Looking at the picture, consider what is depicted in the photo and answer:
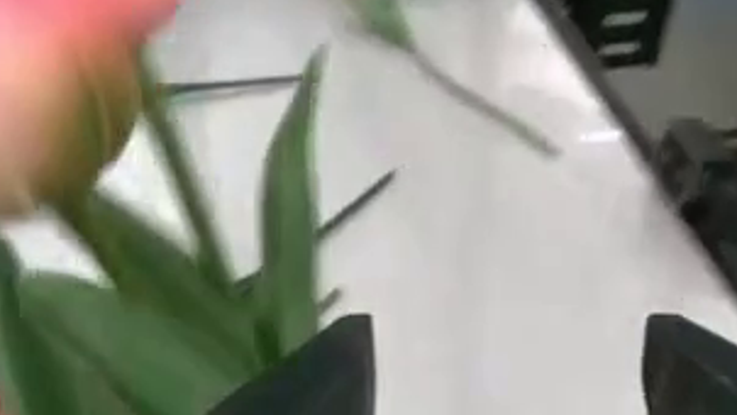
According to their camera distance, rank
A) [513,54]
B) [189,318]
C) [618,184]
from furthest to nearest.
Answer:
[513,54], [618,184], [189,318]

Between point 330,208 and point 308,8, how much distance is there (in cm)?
26.3

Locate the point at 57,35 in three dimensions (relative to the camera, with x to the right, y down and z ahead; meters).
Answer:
(-0.040, -0.022, 0.106)

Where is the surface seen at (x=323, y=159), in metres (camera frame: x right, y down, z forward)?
(-0.030, -0.033, 0.558)

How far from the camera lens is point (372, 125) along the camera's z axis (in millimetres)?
587

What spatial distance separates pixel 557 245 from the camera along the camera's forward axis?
1.613 ft

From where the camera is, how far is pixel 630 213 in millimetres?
510

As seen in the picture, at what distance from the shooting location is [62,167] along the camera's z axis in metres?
0.111

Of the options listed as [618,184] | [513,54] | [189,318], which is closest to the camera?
[189,318]

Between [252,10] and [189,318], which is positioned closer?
[189,318]

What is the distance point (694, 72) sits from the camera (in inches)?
83.06

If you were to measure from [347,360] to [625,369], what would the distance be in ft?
1.205

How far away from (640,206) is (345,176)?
0.200 metres

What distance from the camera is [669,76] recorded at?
209.0cm

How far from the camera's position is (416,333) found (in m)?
0.444

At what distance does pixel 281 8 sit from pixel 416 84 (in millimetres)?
167

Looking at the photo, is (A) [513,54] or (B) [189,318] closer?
(B) [189,318]

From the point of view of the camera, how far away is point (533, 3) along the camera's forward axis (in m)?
0.716

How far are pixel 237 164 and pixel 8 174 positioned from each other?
45.5 centimetres

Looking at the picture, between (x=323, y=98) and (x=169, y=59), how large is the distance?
0.455ft

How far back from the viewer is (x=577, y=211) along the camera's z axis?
0.514m

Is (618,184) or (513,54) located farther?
(513,54)

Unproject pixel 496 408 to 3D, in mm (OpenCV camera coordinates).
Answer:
(67, 105, 405)
